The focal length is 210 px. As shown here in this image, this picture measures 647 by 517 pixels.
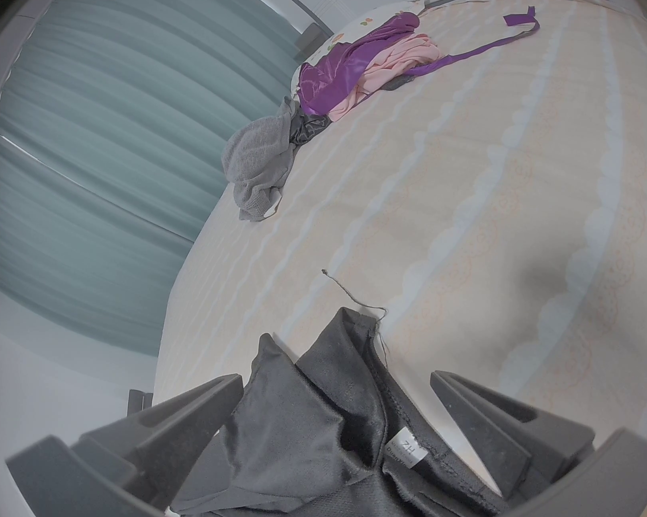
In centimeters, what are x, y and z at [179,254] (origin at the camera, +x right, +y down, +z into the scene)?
(-115.8, -4.7, 147.0)

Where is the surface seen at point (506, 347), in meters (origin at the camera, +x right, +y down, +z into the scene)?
(0.088, 0.041, 0.072)

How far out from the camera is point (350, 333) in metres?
0.130

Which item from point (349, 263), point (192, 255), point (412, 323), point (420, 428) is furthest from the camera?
point (192, 255)

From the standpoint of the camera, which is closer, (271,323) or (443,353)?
(443,353)

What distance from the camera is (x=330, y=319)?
16.2 cm

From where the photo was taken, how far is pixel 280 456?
11.7 cm

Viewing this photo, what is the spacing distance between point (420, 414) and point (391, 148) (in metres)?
0.232

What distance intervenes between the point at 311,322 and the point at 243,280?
18.9 centimetres

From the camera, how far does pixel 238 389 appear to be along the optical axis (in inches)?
3.15

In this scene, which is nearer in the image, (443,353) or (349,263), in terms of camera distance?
(443,353)

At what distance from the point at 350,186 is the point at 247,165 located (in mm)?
234

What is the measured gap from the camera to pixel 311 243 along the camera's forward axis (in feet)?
0.741

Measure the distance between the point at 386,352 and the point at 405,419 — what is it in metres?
0.042

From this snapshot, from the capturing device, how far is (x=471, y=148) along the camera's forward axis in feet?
0.427

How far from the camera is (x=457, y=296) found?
10.2cm

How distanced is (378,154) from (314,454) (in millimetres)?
272

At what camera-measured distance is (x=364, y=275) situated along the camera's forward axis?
15.6 centimetres

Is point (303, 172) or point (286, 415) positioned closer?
point (286, 415)

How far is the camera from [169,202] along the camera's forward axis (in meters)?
1.260

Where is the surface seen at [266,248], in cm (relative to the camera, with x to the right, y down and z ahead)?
(-8.4, -1.6, 30.2)

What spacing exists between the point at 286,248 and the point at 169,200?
150.3cm

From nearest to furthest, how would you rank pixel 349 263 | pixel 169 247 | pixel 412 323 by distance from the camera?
pixel 412 323, pixel 349 263, pixel 169 247
